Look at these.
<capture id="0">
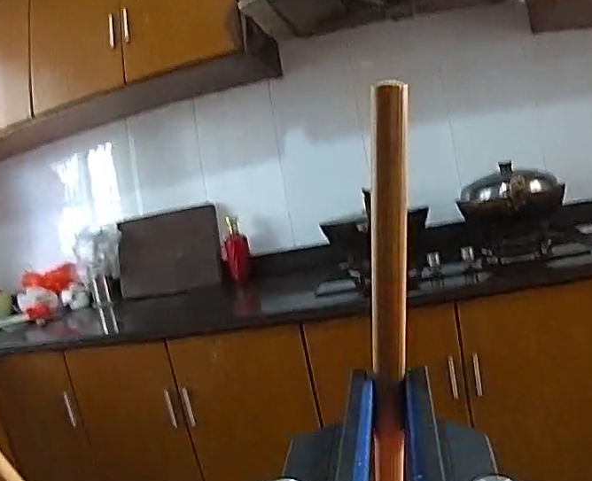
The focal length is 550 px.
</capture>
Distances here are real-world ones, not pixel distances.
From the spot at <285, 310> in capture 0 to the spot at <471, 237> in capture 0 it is 0.59 m.
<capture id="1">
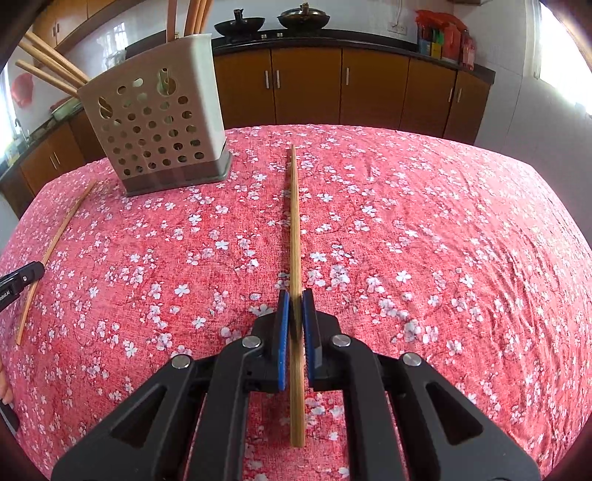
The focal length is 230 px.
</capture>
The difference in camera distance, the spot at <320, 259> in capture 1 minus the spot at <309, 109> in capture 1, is -1.03 m.
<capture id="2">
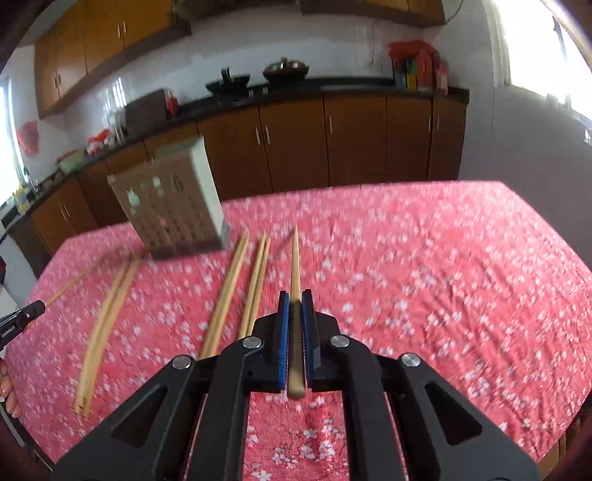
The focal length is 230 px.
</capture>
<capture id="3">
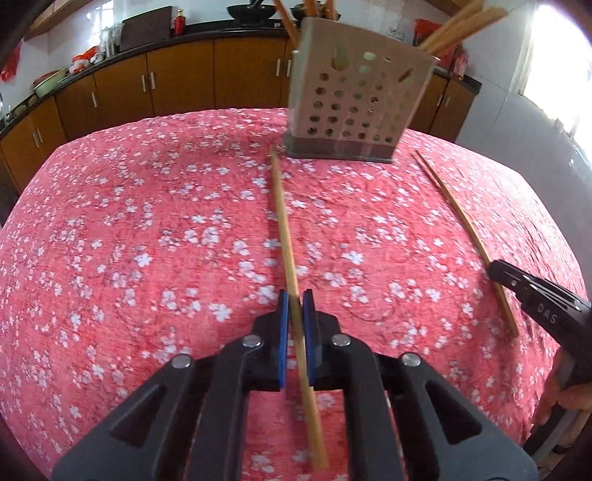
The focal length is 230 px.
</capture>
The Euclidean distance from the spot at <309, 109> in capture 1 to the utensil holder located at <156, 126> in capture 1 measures 1.23 m.
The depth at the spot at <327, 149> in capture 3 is 0.22 m.
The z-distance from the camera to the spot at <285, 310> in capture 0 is 1.36 m.
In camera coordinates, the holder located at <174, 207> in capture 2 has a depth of 0.26 m.
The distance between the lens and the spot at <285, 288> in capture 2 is 0.25 m.
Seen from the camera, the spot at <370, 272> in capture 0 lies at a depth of 1.52 m.
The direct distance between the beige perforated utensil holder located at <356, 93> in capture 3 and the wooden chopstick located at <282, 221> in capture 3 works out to 0.14 m.
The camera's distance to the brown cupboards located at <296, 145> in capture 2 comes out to 1.32 m.
